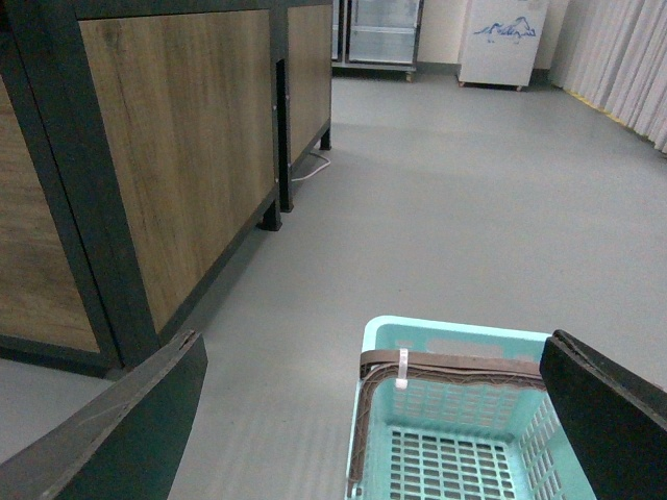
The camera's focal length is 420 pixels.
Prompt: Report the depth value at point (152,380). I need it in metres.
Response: Somewhere near 0.078 m.

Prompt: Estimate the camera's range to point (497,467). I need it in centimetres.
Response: Around 62.0 cm.

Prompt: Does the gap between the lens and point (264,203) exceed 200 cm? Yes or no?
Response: No.

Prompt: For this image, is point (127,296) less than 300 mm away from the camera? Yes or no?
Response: No.

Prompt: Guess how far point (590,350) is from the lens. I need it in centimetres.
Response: About 8.9 cm.

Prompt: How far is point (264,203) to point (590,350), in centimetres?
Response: About 108.2 cm.

